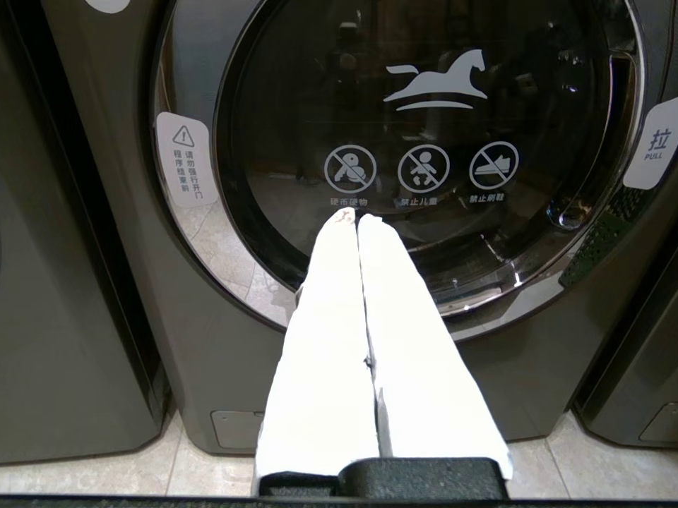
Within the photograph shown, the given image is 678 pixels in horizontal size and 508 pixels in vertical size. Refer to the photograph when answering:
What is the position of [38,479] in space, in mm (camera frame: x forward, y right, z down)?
(768, -521, 392)

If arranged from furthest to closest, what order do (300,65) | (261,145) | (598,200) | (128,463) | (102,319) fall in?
(128,463)
(102,319)
(598,200)
(261,145)
(300,65)

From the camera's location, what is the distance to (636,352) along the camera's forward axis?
710 mm

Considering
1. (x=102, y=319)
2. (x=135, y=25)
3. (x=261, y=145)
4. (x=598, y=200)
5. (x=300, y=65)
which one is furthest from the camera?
(x=102, y=319)

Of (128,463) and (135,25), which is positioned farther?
(128,463)

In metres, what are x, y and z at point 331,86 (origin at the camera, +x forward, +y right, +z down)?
(0.425, -0.007, -0.153)

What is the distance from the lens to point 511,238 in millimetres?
546

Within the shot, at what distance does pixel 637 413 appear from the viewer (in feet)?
2.525

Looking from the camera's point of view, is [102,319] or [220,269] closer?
[220,269]

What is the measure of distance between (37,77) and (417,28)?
36.0 cm

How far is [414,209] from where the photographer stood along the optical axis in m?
0.505

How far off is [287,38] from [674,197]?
0.463 m

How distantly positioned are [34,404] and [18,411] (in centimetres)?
3.4

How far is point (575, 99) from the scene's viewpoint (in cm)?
45.6

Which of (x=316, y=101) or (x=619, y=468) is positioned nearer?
(x=316, y=101)

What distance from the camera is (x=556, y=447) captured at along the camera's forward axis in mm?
836

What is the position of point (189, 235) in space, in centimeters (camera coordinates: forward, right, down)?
(49.4, -16.1, -2.1)

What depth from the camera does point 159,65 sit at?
39.3cm

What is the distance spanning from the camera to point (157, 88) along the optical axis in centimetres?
40.4

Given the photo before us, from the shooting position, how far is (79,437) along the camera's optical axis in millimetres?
745

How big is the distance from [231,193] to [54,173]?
19.8 cm

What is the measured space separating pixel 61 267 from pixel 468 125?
1.616 ft

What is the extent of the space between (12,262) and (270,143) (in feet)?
1.127
